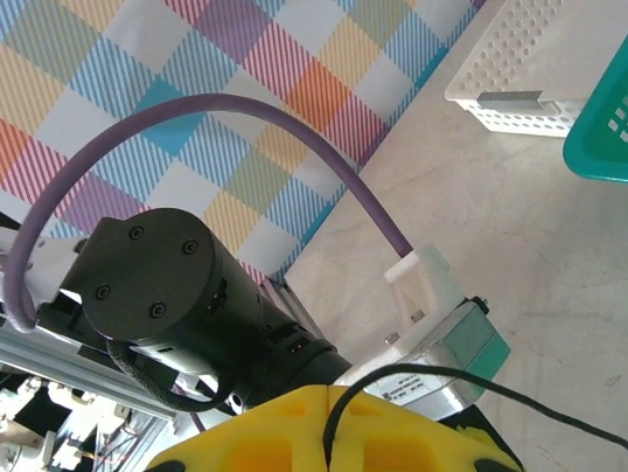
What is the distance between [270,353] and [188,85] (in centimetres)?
57.0

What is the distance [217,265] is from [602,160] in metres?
0.27

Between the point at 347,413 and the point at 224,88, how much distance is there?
2.294ft

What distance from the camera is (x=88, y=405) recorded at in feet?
3.68

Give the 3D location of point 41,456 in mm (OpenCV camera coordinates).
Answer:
(-691, 558, 1159)

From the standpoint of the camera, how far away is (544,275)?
16.04 inches

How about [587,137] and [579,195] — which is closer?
[587,137]

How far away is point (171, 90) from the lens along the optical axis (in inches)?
27.07

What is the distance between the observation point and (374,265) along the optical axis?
23.99 inches

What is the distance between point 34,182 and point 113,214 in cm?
11.5

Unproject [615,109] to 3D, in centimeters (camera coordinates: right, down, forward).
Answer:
(21.8, -9.2, 32.6)

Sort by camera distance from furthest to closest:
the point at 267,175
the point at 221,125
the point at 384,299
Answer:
the point at 267,175 → the point at 221,125 → the point at 384,299

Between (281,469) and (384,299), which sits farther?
(384,299)

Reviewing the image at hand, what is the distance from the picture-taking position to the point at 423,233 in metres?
0.57

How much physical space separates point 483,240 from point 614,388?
0.649 feet

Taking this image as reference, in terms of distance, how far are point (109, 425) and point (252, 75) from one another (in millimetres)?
818

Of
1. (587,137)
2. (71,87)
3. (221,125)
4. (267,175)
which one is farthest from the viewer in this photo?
(267,175)

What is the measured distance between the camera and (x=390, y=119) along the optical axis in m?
0.83

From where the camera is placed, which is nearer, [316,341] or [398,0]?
[316,341]

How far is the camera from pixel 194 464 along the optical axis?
64 millimetres

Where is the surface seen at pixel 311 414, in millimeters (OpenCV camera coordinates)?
(0, 30, 78)

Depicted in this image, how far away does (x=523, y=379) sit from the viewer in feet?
1.23

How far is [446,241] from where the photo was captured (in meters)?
0.53
